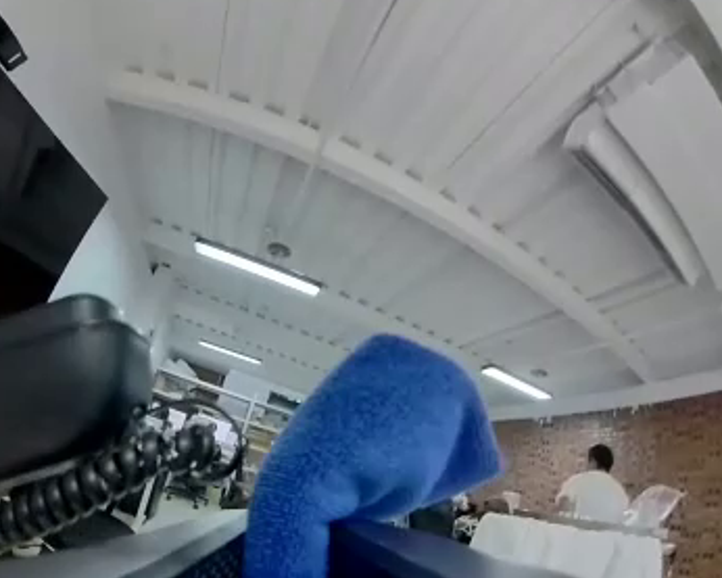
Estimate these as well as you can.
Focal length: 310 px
- The handset at [15, 389] further away than point [228, 119]? Answer yes or no.
- no
- The cloth at [322, 545] further away than point [211, 190]? Answer yes or no.
- no
- Point [491, 362] further away than point [113, 151]? Answer yes or no.
- yes
- Point [178, 209] further away than point [193, 159]? Answer yes or no.
- yes
- What's the depth to point [140, 232]? No need to be exact.
- ~2.9 m
- I'd like to know the distance between point [193, 159] and the handset at [15, 389]. No need to be exact.
- ~2.7 m
